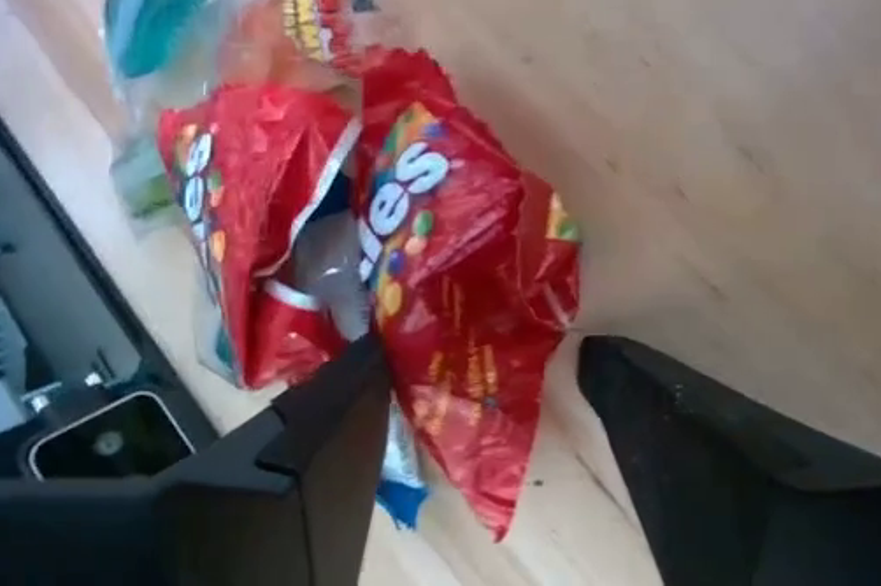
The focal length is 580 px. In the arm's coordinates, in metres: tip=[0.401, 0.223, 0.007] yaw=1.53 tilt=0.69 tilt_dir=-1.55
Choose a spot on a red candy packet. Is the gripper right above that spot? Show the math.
Red candy packet: at (465, 225)
Spot straight below the gripper: (512, 363)
Gap right in the image ≈ 0.000 m
Gap up in the image ≈ 0.032 m
Image right, in the arm's axes = (cos(yaw), sin(yaw)) = (cos(1.53), sin(1.53)) = (0.041, 0.999)
Image up, in the arm's axes = (-sin(yaw), cos(yaw)) = (-0.999, 0.041)
Move = gap right × image right + gap up × image up = 0.000 × (0.041, 0.999) + 0.032 × (-0.999, 0.041) = (-0.032, 0.001) m
Target = tip + move = (0.401, 0.223) + (-0.032, 0.001) = (0.369, 0.224) m
Length of the move = √((-0.032)² + 0.001²) = 0.032 m
Lined up (within 0.02 m)? 0.032 ≥ 0.02, so no
